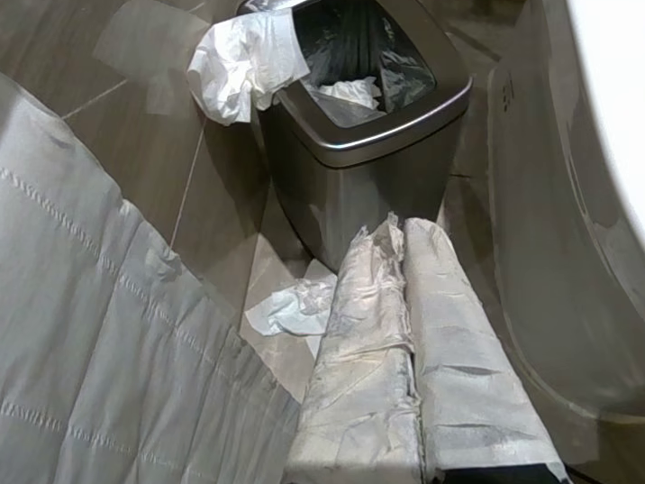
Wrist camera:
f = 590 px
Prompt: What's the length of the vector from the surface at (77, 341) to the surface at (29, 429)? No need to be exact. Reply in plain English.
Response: It comes to 0.03 meters.

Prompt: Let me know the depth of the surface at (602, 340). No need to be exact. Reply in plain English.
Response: Approximately 0.58 meters.

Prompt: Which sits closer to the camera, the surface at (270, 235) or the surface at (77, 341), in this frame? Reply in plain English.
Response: The surface at (77, 341), by the look of it.

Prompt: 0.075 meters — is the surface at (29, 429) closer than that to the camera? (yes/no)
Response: no

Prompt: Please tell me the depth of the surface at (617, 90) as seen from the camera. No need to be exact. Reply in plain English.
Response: I'd estimate 0.39 meters.

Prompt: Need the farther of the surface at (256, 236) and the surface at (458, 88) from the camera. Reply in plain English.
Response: The surface at (256, 236) is further.

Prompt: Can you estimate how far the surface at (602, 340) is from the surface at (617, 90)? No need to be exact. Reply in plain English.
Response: It's about 0.29 meters.

